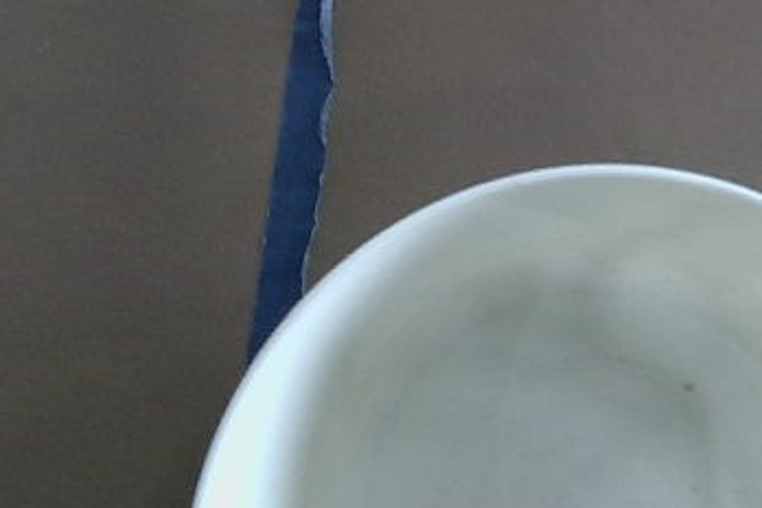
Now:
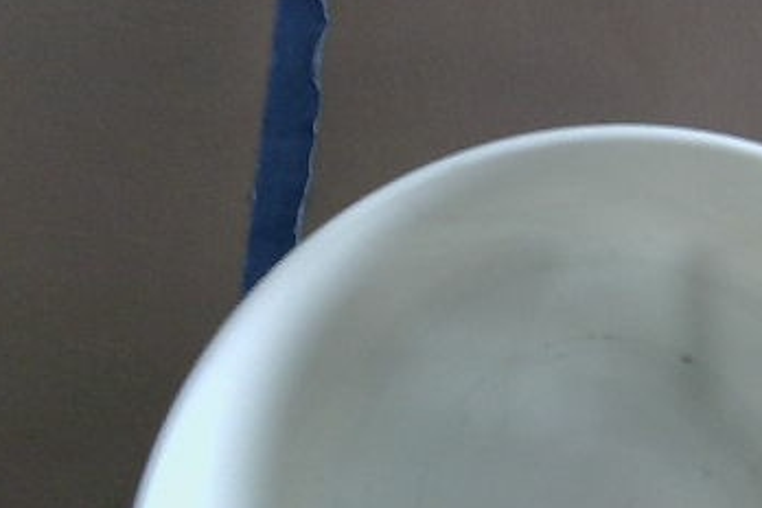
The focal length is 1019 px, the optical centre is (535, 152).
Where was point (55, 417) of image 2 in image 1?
[76, 443]
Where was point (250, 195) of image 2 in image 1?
[260, 241]
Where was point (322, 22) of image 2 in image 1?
[329, 84]
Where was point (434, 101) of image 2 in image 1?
[430, 158]
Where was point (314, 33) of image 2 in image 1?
[321, 94]
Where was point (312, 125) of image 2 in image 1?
[318, 178]
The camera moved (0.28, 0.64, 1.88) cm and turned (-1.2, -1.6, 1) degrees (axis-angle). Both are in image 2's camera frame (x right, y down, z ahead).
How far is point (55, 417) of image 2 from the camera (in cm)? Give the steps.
Same point in image 1: (76, 443)
Lens distortion: small
Without the rotation = (76, 443) rotated by (1.2, 1.6, -1) degrees = (117, 424)
Disparity in x = 117 - 55 = 62 px
Pixels from centre = 117 - 535 = -418 px
Depth = (focal length · move right - pixels from centre · move ahead) / disparity = (1019 · 0.28 - (-418) · 1.88) / 62 = (285.32 - (-785.84)) / 62 = 1071.16 / 62 = 17.3 cm
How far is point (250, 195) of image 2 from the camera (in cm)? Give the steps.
Same point in image 1: (260, 241)
Lens distortion: small
Without the rotation = (260, 241) rotated by (1.2, 1.6, -1) degrees = (292, 223)
Disparity in x = 292 - 250 = 42 px
Pixels from centre = 292 - 535 = -243 px
Depth = (focal length · move right - pixels from centre · move ahead) / disparity = (1019 · 0.28 - (-243) · 1.88) / 42 = (285.32 - (-456.84)) / 42 = 742.16 / 42 = 17.7 cm
